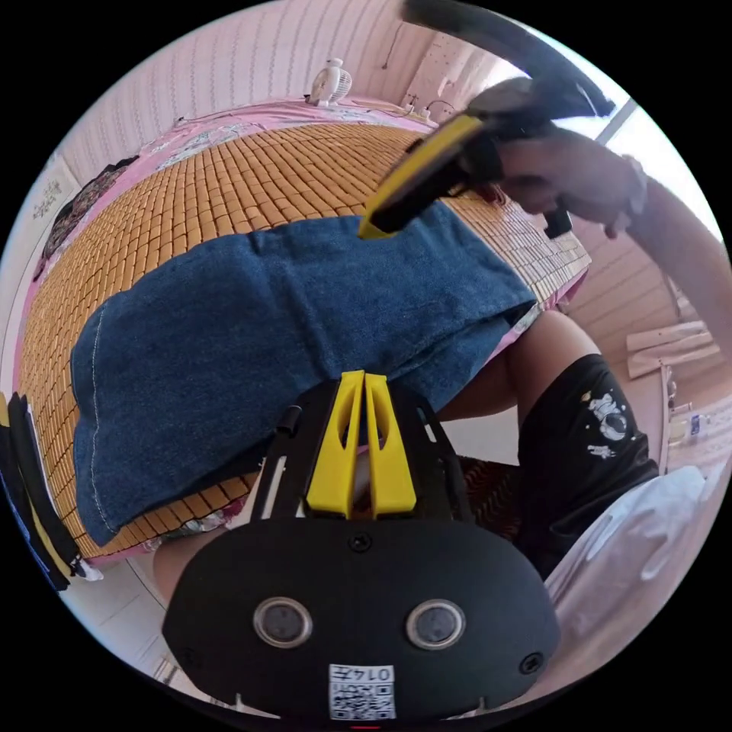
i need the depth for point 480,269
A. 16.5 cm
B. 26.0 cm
B. 26.0 cm

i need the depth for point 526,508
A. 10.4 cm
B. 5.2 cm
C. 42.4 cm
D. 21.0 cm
D. 21.0 cm

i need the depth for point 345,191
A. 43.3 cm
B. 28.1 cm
B. 28.1 cm

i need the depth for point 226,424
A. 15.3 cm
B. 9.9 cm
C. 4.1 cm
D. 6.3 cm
A. 15.3 cm

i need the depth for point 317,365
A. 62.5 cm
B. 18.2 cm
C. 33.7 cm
B. 18.2 cm

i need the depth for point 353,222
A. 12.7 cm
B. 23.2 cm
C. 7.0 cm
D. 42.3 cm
B. 23.2 cm

